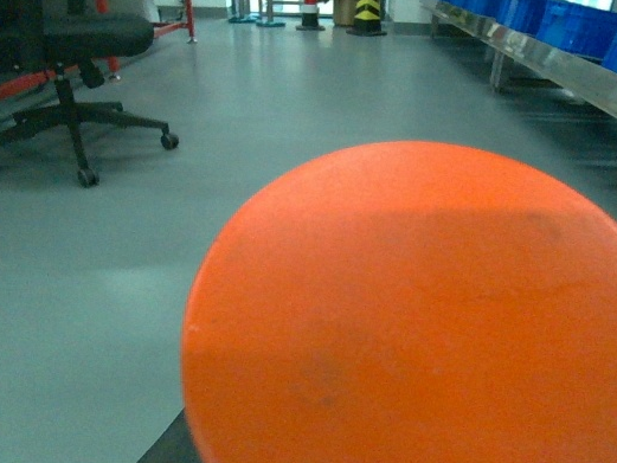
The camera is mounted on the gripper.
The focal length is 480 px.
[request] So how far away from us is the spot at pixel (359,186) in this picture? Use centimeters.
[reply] 8.7 cm
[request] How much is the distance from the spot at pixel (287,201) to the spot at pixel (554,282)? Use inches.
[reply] 1.8 in
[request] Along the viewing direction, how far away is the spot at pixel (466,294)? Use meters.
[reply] 0.071 m
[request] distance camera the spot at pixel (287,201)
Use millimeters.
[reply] 86 mm
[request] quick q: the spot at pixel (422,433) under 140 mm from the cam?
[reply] Yes
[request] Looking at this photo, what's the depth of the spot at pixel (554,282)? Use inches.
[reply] 2.9 in
